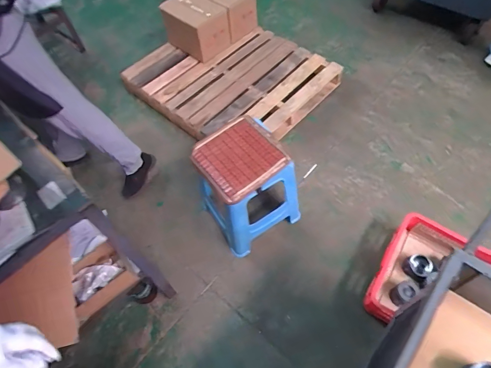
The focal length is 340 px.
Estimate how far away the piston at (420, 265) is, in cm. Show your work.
Opposite edges: (406, 258), (429, 274)
Actual span ≈ 11.6 cm
Span in the image = √((429 - 406)² + (274 - 258)²) = 28 px
Distance = focal length × actual span / span in the image = 340 × 11.6 / 28 = 140.9 cm
